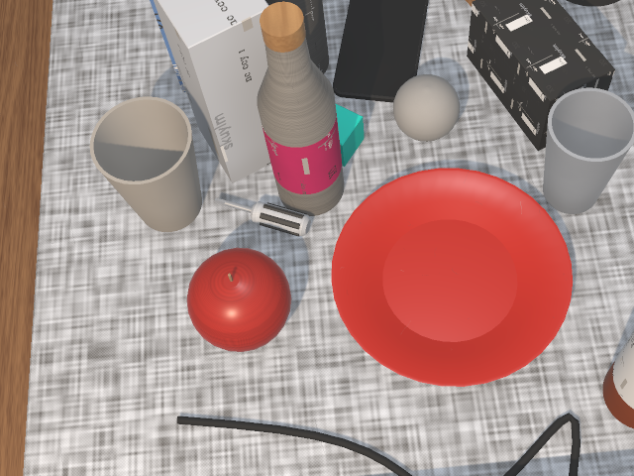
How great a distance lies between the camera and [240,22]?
67.5 cm

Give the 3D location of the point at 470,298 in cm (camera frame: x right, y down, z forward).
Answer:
(12.7, 5.1, 77.2)

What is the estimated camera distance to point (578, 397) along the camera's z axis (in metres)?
0.732

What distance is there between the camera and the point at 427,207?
31.79 inches

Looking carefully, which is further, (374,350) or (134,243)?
(134,243)

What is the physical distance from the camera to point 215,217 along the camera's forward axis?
83.0 centimetres

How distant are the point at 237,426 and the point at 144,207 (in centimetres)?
19.6

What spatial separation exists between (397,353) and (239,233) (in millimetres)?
182

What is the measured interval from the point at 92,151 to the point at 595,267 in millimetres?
426

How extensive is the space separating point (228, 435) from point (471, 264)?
24.7 cm

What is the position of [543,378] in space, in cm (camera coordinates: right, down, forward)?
(18.1, 11.2, 74.1)

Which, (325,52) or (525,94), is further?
(325,52)

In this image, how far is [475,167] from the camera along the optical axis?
0.832 meters

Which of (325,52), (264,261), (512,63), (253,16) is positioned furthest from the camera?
(325,52)

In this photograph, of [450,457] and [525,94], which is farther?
[525,94]

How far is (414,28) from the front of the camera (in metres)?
0.896

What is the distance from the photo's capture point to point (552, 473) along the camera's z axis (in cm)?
70.7

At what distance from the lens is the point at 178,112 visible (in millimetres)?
754

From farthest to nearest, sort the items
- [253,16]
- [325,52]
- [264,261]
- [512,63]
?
[325,52] → [512,63] → [264,261] → [253,16]

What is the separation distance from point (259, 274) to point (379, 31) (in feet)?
1.007

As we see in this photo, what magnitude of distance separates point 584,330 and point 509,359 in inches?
2.86

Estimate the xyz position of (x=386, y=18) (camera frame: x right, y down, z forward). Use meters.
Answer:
(0.068, -0.214, 0.904)

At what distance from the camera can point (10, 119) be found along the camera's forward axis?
67.35 inches
